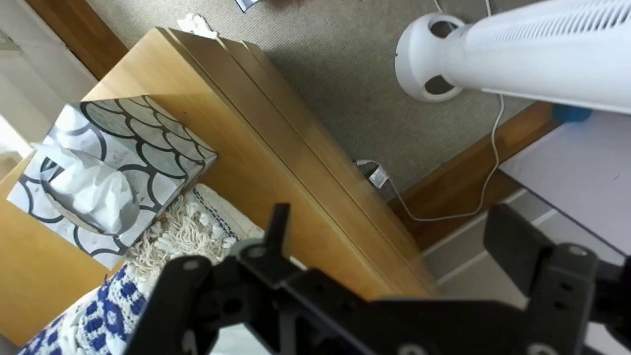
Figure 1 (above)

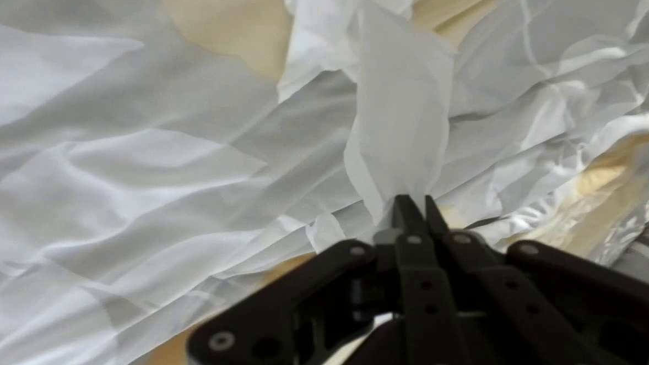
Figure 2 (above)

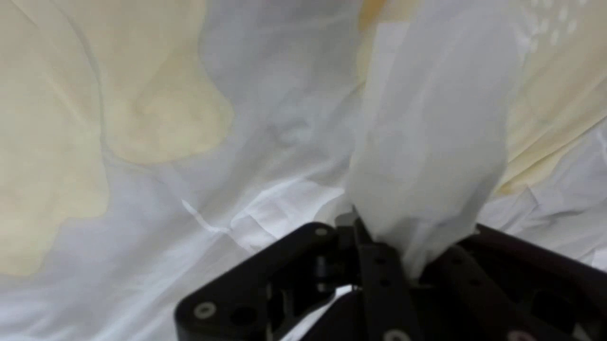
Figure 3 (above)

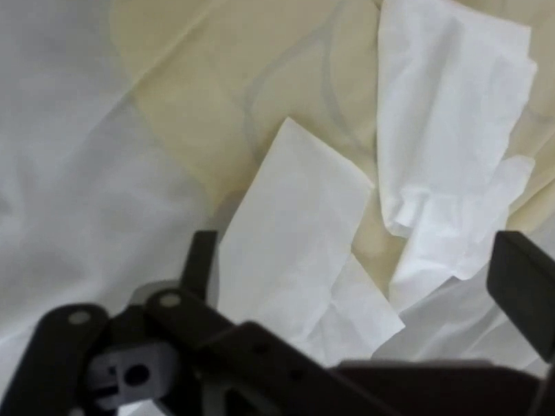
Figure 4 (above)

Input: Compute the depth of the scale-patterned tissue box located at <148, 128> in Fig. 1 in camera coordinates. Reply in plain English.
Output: 356 mm.
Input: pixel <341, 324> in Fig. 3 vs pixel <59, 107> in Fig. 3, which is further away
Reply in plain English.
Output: Pixel <59, 107> in Fig. 3, I'd say.
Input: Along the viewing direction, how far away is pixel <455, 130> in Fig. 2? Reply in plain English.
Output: I'd estimate 430 mm.
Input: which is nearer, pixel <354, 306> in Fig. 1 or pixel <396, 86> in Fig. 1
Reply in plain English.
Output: Pixel <354, 306> in Fig. 1 is closer.
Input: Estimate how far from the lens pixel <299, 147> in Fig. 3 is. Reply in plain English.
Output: 348 mm, roughly.
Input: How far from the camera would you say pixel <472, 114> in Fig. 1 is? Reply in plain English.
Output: Depth: 1198 mm.
